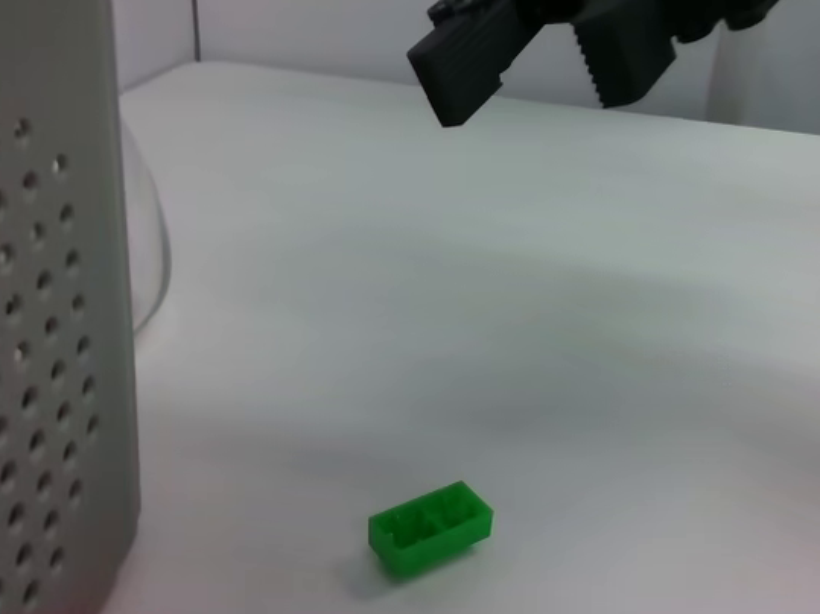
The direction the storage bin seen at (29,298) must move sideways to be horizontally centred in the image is right.
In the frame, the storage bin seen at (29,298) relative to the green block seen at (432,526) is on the left.
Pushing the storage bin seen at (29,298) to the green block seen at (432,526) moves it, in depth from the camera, farther
